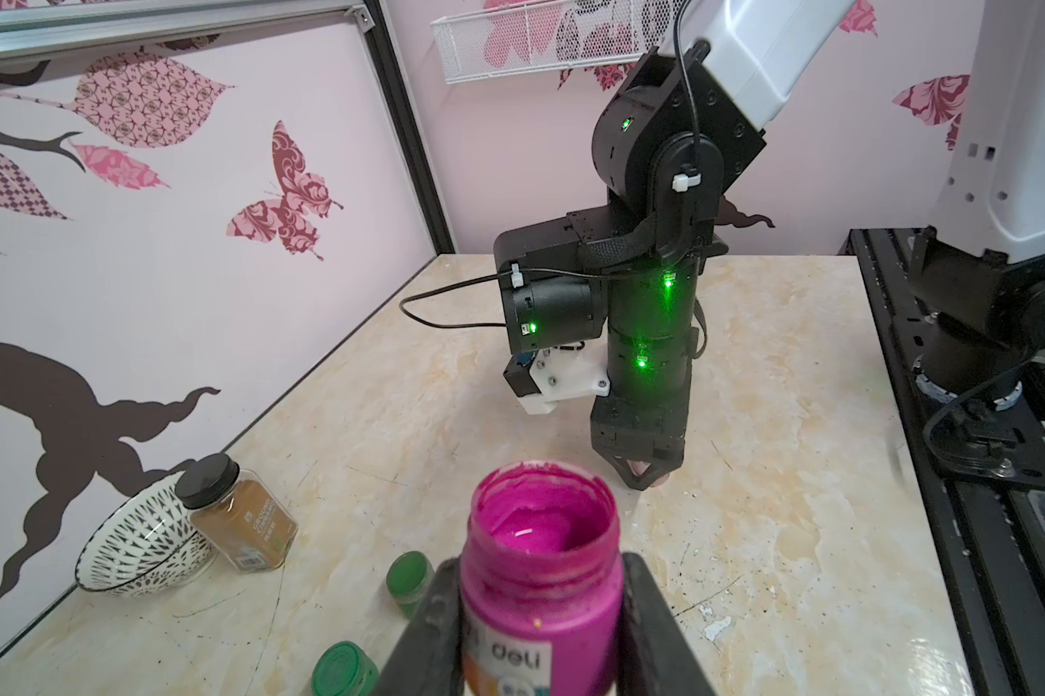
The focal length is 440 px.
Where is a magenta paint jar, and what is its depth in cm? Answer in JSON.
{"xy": [538, 566], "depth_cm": 7.1}
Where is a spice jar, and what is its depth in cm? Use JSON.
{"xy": [243, 519], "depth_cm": 36.4}
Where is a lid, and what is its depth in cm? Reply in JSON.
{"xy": [208, 478], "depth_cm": 35.1}
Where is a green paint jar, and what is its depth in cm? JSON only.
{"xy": [343, 680], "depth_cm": 28.2}
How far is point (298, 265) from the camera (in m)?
0.664
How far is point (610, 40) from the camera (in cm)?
62.1
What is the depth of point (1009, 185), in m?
0.274
